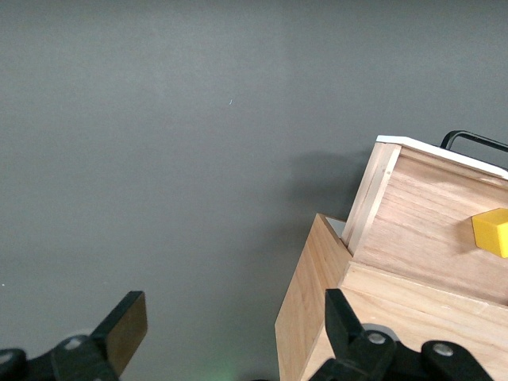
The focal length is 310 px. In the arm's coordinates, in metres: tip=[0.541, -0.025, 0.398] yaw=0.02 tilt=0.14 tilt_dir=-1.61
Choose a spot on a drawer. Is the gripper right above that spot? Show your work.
Drawer: at (429, 231)
Where the gripper would land: (252, 178)
Offset right in the picture ≈ 0.264 m
Offset up in the picture ≈ -0.063 m
Picture right, in the arm's axes = (cos(yaw), sin(yaw)) = (cos(0.02), sin(0.02)) = (1.000, 0.020)
Picture up, in the arm's axes = (-sin(yaw), cos(yaw)) = (-0.020, 1.000)
Move = offset right × picture right + offset up × picture up = 0.264 × (1.000, 0.020) + (-0.063) × (-0.020, 1.000) = (0.265, -0.058) m
New position = tip + move = (0.541, -0.025) + (0.265, -0.058) = (0.806, -0.083) m
Distance to move = √(0.265² + (-0.058)²) = 0.271 m
Lined up (within 0.02 m)? 0.271 ≥ 0.02, so no
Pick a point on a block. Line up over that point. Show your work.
Block: at (492, 231)
Where the gripper would land: (252, 178)
Offset right in the picture ≈ 0.327 m
Offset up in the picture ≈ -0.050 m
Picture right, in the arm's axes = (cos(yaw), sin(yaw)) = (cos(0.02), sin(0.02)) = (1.000, 0.020)
Picture up, in the arm's axes = (-sin(yaw), cos(yaw)) = (-0.020, 1.000)
Move = offset right × picture right + offset up × picture up = 0.327 × (1.000, 0.020) + (-0.050) × (-0.020, 1.000) = (0.328, -0.043) m
New position = tip + move = (0.541, -0.025) + (0.328, -0.043) = (0.869, -0.068) m
Distance to move = √(0.328² + (-0.043)²) = 0.331 m
Lined up to begin with (within 0.02 m)? 0.331 ≥ 0.02, so no
